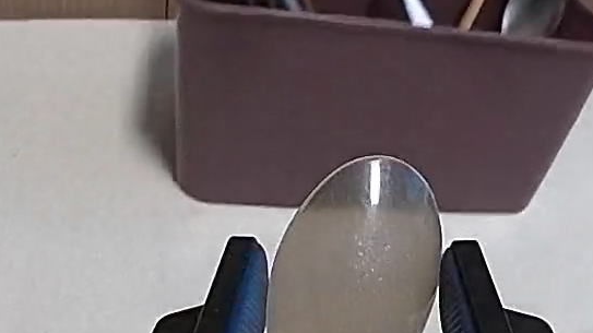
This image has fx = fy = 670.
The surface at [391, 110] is 6.3 cm above the table.
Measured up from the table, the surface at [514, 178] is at 2.5 cm.
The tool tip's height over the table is 12.5 cm.
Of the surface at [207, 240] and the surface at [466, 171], the surface at [207, 240] is lower.
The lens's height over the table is 22.8 cm.
